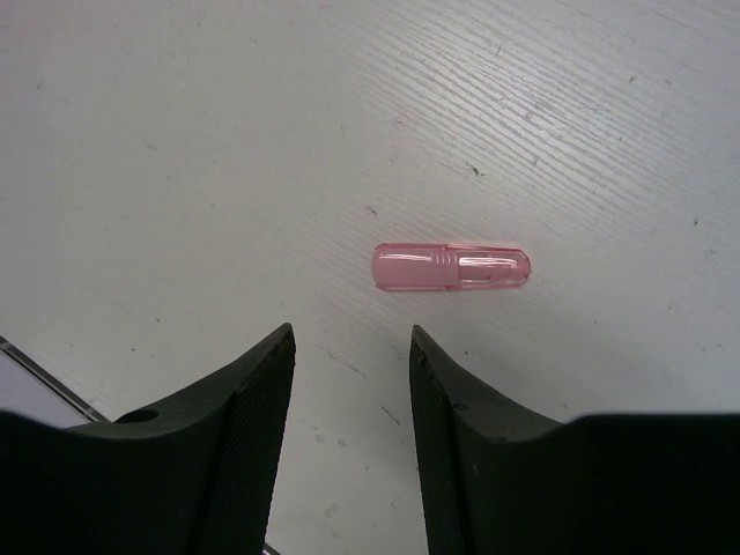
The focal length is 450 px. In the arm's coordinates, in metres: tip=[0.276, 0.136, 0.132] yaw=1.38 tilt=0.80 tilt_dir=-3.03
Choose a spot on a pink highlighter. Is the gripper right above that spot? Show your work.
Pink highlighter: at (405, 266)
Spot straight below the gripper: (416, 290)
Error right in the image ≈ -0.007 m
Error up in the image ≈ 0.013 m
Image right, in the arm's axes = (cos(yaw), sin(yaw)) = (cos(1.38), sin(1.38)) = (0.190, 0.982)
Image up, in the arm's axes = (-sin(yaw), cos(yaw)) = (-0.982, 0.190)
Move = error right × image right + error up × image up = -0.007 × (0.190, 0.982) + 0.013 × (-0.982, 0.190) = (-0.014, -0.004) m
Target = tip + move = (0.276, 0.136) + (-0.014, -0.004) = (0.262, 0.132) m
Length of the move = √((-0.014)² + (-0.004)²) = 0.015 m
Lined up (within 0.02 m)? 0.015 < 0.02, so yes
